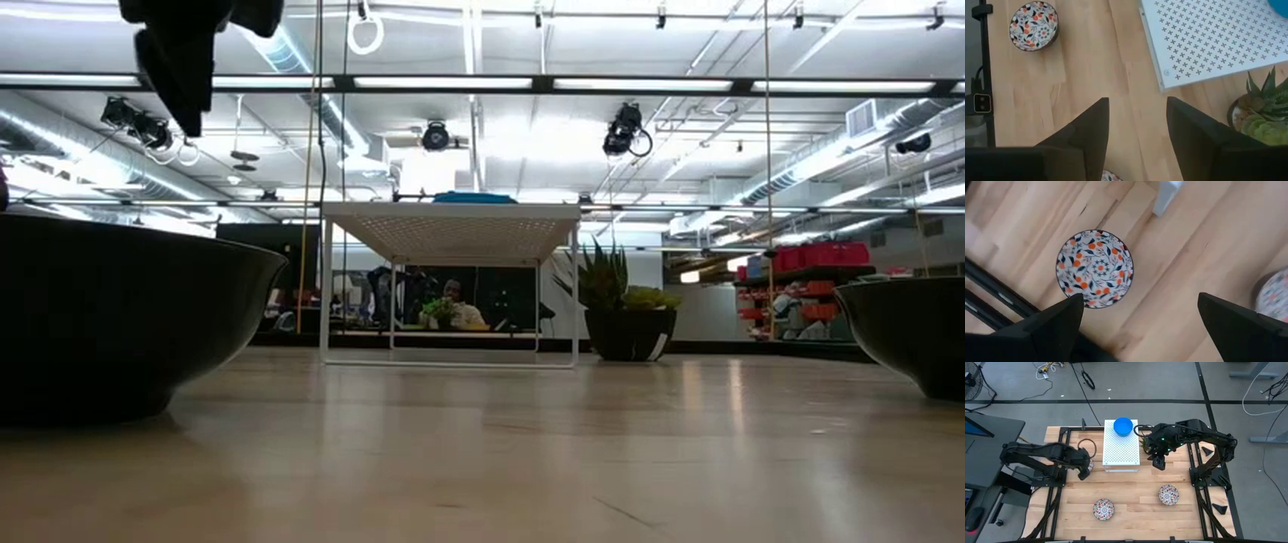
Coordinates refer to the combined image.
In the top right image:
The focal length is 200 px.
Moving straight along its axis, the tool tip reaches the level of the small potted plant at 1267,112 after 18.1 cm.
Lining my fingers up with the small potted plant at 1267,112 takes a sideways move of 22.8 cm to the right.
